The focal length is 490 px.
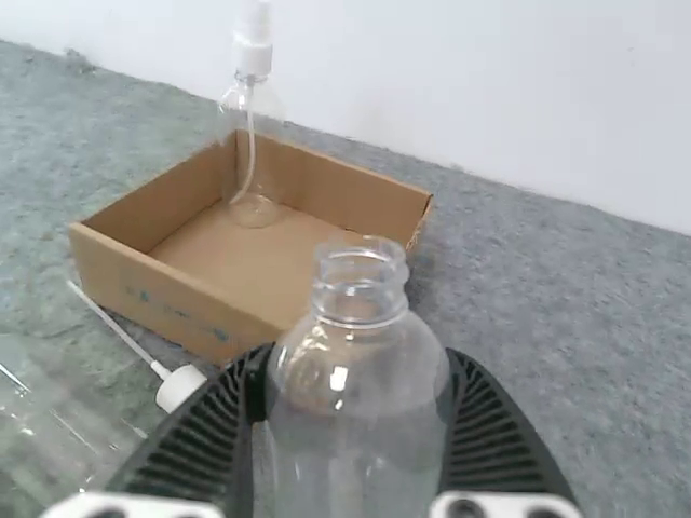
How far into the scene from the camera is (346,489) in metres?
0.107

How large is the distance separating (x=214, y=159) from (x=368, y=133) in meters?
0.185

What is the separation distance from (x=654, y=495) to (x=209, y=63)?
0.500 metres

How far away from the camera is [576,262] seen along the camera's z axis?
0.385 metres

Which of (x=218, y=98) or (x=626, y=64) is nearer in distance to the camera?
(x=626, y=64)

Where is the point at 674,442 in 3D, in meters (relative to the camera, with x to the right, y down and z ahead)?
(0.175, 0.101, 0.268)

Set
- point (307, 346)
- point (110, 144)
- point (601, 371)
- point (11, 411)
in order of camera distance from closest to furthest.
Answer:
point (307, 346) < point (11, 411) < point (601, 371) < point (110, 144)

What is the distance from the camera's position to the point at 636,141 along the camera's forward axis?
1.360ft

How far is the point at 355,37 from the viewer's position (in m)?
0.435

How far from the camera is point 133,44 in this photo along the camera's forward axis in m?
0.506

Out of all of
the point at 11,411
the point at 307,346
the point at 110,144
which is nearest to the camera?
the point at 307,346

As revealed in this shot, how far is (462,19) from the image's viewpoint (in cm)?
40.1

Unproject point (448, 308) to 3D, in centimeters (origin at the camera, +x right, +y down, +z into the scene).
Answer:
(6.2, 3.2, 32.4)

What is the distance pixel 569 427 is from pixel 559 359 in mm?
49

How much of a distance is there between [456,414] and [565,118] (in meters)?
0.391

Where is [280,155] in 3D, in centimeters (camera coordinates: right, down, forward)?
(-5.4, -7.5, 34.8)

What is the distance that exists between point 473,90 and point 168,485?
1.375 ft

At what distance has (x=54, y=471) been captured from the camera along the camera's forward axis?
0.207 metres

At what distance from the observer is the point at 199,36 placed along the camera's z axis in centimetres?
47.9

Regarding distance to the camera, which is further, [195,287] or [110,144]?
[110,144]

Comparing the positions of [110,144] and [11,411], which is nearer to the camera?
[11,411]

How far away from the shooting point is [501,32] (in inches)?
15.65

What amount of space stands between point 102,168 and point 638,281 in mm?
429
